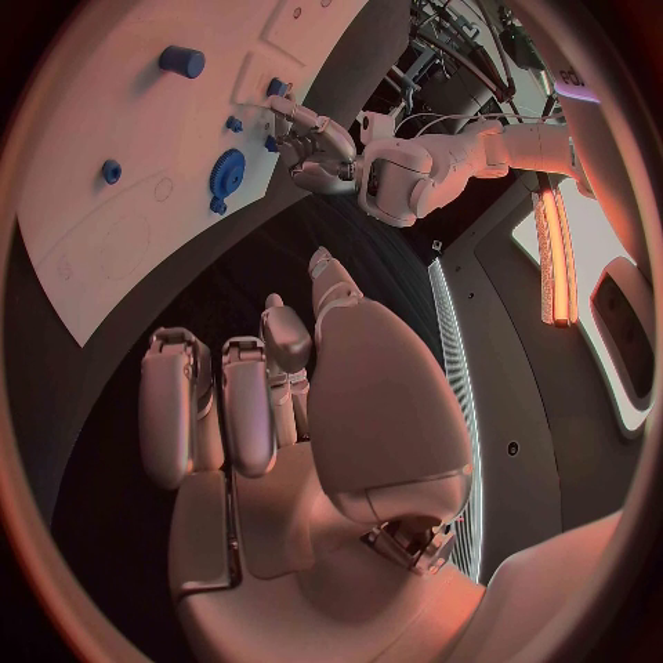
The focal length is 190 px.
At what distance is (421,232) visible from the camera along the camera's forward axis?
8.253 ft

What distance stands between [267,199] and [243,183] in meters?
0.154

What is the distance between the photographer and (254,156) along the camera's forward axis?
0.249m

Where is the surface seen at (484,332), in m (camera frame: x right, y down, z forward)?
(1.506, 0.013, 1.397)

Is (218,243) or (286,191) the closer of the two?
(218,243)

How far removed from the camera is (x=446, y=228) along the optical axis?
93.65 inches

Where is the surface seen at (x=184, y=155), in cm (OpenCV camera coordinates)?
(-15.1, -15.0, 13.0)

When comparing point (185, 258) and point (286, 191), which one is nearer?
point (185, 258)

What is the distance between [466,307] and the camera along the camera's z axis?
68.39 inches

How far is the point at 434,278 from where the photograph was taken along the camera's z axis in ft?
8.173

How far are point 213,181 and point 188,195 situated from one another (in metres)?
0.037

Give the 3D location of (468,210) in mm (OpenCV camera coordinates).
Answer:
(2179, -1464, 2118)

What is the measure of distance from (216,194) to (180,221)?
0.192 ft

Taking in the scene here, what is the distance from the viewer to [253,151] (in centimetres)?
23.5

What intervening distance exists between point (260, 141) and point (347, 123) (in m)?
0.427

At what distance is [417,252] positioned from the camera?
2.664 meters

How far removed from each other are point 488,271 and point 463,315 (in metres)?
0.548

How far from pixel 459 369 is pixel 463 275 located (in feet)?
3.643

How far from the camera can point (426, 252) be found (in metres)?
2.637

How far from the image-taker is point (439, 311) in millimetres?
2101
